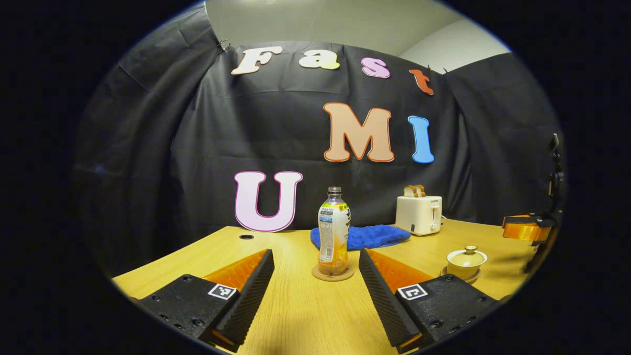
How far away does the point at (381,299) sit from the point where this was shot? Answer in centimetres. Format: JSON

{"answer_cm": 6.9}

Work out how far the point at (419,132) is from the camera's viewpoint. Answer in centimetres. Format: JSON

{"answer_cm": 74.5}

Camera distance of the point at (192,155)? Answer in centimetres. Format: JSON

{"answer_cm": 58.6}

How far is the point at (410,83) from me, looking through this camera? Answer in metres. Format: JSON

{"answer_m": 0.771}

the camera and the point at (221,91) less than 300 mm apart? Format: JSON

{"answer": false}

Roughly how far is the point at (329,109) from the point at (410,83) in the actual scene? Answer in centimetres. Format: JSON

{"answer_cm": 63.9}

